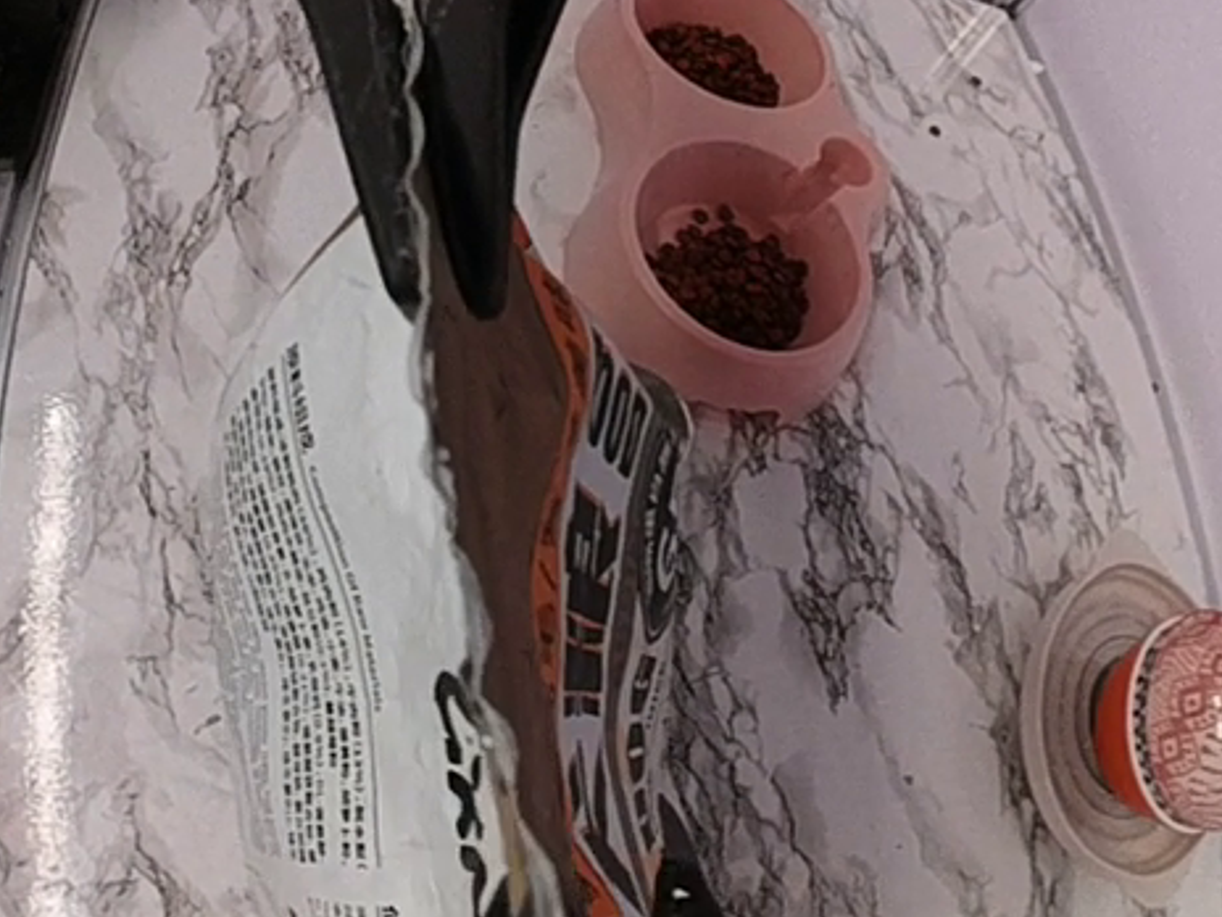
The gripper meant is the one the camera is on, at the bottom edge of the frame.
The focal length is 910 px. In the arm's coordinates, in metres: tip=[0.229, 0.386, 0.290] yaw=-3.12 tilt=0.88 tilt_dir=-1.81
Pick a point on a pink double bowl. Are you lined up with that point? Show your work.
Pink double bowl: at (791, 164)
Going straight down, the gripper lands at: (601, 907)
Offset right in the image ≈ 0.182 m
Offset up in the image ≈ 0.324 m
Image right, in the arm's axes = (cos(yaw), sin(yaw)) = (cos(-3.12), sin(-3.12)) = (-1.000, -0.022)
Image up, in the arm's axes = (-sin(yaw), cos(yaw)) = (0.022, -1.000)
Move = offset right · image right + offset up · image up = 0.182 · (-1.000, -0.022) + 0.324 · (0.022, -1.000) = (-0.175, -0.328) m
New position = tip + move = (0.229, 0.386) + (-0.175, -0.328) = (0.054, 0.058) m
Distance to move = √((-0.175)² + (-0.328)²) = 0.372 m
Lined up (within 0.02 m)? 0.372 ≥ 0.02, so no
